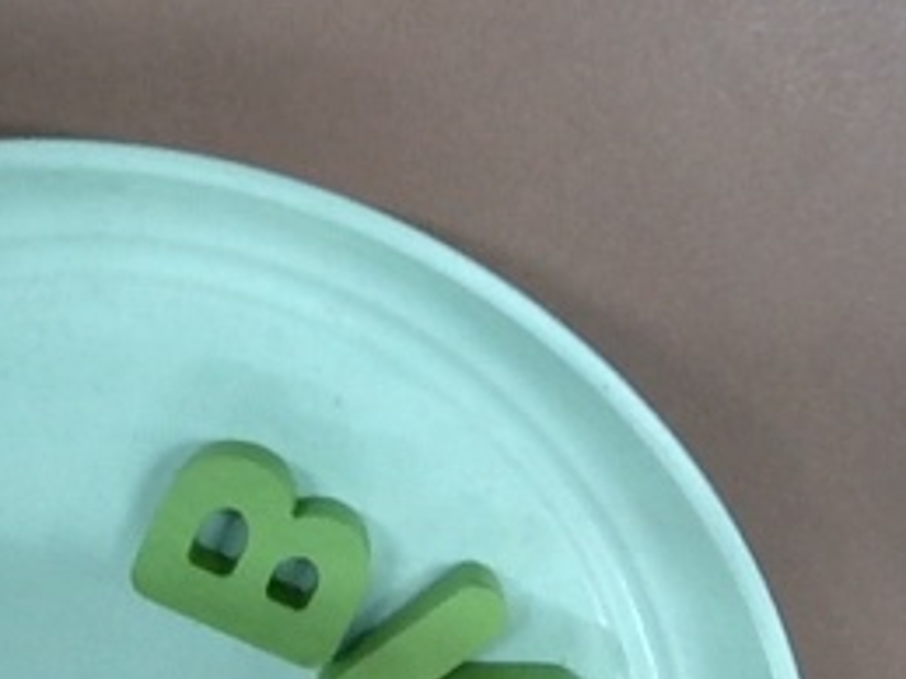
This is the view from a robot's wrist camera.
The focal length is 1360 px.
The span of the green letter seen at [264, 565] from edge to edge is 30 millimetres.
